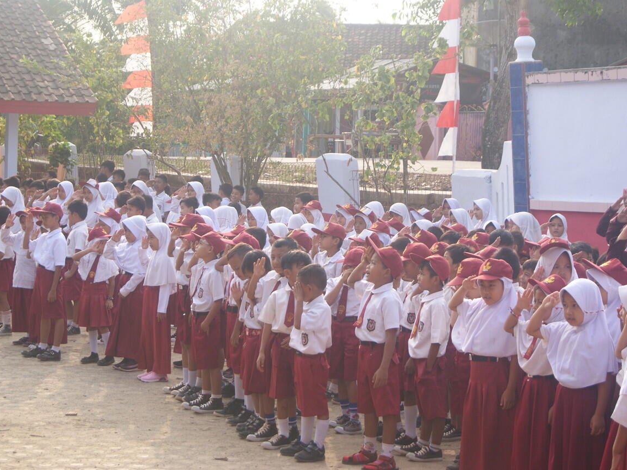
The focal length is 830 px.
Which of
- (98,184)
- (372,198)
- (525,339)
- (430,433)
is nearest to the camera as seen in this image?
(525,339)

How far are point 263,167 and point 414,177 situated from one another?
9.24 feet

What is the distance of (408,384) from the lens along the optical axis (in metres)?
5.83

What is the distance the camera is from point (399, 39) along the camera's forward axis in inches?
1072

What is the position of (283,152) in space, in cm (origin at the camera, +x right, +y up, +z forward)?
(-65, 177, 1791)

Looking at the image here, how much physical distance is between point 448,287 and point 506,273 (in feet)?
2.49

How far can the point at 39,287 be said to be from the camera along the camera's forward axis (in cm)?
853

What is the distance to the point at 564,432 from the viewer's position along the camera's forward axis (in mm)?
4514

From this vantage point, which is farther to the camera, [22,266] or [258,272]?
[22,266]

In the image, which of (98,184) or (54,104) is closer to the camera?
(98,184)

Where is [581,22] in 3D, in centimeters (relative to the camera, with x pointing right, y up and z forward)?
(603, 478, 1871)

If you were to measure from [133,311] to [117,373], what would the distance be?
624mm

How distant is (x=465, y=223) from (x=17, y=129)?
38.0 feet

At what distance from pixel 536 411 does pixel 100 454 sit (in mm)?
2970

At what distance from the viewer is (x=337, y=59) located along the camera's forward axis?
44.7ft

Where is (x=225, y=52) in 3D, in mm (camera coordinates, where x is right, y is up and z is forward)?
(-1448, 3005, 13773)

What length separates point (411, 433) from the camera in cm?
597

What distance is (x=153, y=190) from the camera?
13183 mm

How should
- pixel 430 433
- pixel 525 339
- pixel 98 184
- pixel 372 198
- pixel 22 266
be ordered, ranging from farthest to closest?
pixel 372 198 → pixel 98 184 → pixel 22 266 → pixel 430 433 → pixel 525 339

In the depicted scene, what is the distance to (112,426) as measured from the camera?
6454mm

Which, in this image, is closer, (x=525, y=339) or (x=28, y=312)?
(x=525, y=339)

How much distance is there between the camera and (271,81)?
13.5 meters

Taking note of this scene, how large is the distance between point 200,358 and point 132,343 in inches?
68.4
